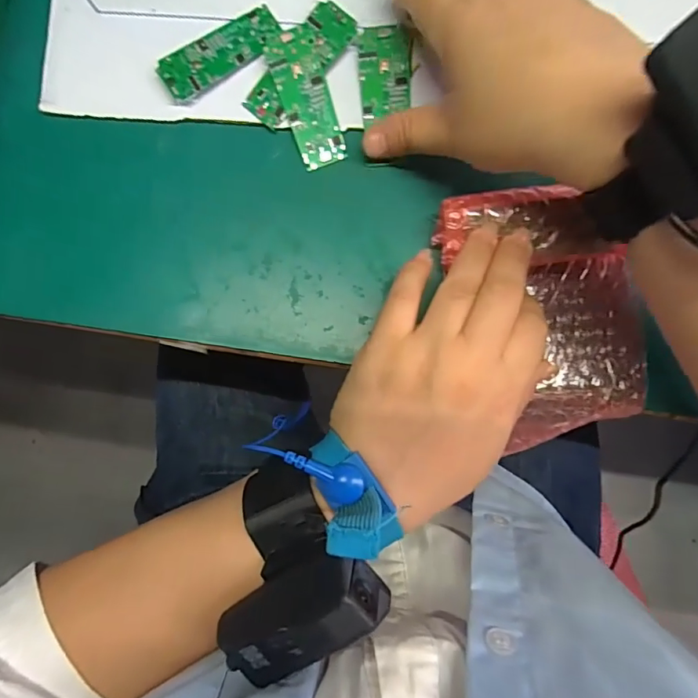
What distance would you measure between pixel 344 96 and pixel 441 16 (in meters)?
0.07

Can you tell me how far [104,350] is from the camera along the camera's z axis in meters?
1.18

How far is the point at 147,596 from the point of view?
214mm

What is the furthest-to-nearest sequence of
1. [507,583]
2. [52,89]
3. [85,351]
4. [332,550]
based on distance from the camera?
1. [85,351]
2. [52,89]
3. [507,583]
4. [332,550]

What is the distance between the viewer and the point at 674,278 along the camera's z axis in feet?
0.62

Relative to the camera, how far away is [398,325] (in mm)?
218

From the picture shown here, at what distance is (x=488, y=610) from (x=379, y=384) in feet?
0.35

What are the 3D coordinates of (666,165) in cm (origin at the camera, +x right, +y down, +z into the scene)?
(9.9, -5.8, 16.1)

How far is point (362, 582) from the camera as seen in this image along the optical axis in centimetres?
17.0

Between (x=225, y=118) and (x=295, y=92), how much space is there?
0.139ft

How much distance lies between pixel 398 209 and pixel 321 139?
5.9cm

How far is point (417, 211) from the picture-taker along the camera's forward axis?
0.27 metres

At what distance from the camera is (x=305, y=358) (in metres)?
0.27

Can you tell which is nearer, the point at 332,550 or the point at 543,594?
the point at 332,550

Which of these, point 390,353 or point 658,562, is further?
point 658,562

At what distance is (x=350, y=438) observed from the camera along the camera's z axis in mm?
214

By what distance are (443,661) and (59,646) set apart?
0.556 feet

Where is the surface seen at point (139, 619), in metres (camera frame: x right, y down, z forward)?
(-0.098, 0.126, 0.209)

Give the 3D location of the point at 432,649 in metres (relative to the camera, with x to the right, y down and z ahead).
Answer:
(0.032, 0.118, 0.186)

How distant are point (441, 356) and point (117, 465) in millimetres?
1024

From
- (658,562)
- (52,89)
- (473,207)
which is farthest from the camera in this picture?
(658,562)

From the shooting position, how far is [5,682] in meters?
0.19
